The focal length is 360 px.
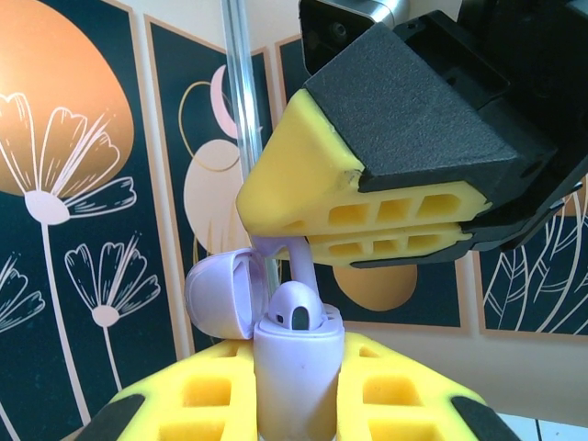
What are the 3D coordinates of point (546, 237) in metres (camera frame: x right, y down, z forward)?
(0.417, 0.025, 0.591)

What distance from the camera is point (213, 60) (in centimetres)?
77.4

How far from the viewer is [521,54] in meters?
0.092

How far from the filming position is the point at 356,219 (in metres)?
0.096

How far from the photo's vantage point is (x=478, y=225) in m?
0.107

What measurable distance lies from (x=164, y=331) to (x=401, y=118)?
619 millimetres

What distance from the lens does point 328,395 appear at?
73 mm

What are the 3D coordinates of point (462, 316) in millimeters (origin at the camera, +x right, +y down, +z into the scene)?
(315, 174, 667)

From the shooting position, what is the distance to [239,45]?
31.93 inches

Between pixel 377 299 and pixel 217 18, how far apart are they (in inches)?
27.48

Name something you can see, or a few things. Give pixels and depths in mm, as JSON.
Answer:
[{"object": "open lilac charging case", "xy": [294, 363], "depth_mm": 71}, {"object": "lilac earbud", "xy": [296, 262], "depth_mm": 97}]

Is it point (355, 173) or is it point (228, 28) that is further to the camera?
point (228, 28)

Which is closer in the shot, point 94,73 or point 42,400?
point 42,400

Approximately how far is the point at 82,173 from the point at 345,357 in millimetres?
542

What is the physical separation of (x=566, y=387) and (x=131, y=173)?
0.793 metres

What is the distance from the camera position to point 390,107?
8.7cm

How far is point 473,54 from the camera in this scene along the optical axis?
101mm

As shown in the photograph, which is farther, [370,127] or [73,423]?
[73,423]
